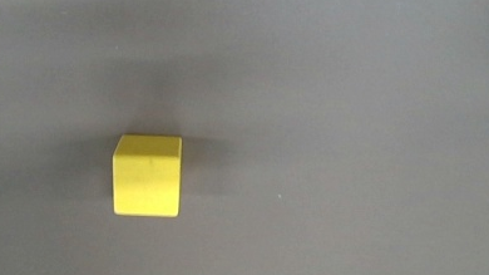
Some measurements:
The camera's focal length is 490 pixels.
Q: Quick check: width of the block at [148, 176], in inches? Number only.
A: 2.1
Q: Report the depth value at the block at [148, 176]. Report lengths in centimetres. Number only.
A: 36.3
